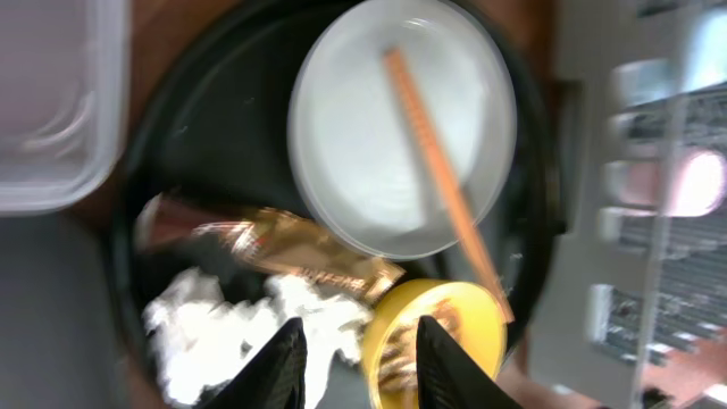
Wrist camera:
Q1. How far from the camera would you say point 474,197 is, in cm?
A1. Its depth is about 31.3cm.

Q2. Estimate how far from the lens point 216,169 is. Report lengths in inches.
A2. It's about 9.0in away.

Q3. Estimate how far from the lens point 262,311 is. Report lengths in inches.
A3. I'd say 9.1in.

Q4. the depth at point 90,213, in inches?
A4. 7.9in from the camera.

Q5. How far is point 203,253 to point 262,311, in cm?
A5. It's about 5.2cm.

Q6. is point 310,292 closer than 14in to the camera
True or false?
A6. true

